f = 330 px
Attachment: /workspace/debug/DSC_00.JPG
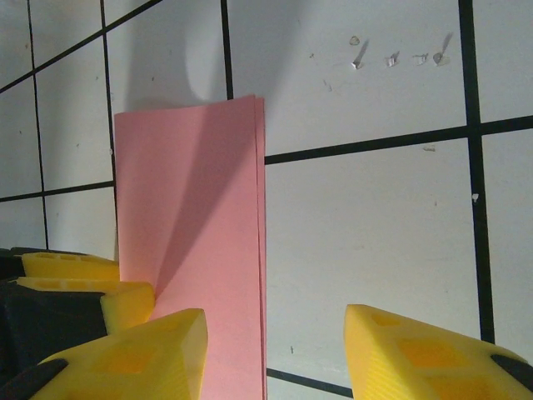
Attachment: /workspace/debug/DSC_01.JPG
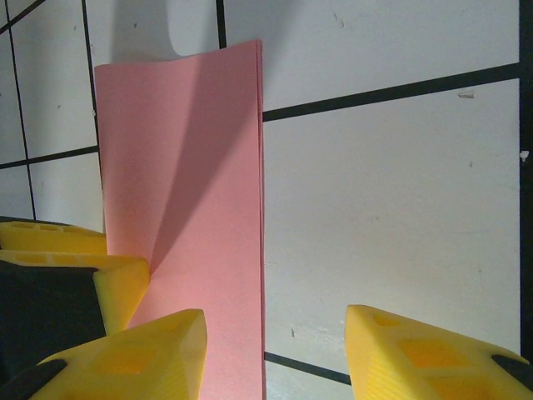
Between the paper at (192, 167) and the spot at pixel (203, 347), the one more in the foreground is the spot at pixel (203, 347).
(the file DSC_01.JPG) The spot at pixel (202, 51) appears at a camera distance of 0.14 m.
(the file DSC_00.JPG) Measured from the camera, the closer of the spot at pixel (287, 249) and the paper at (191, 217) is the spot at pixel (287, 249).
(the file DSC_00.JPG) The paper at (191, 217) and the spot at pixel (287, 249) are 0.06 m apart.
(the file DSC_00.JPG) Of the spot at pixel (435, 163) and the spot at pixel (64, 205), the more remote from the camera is the spot at pixel (64, 205).
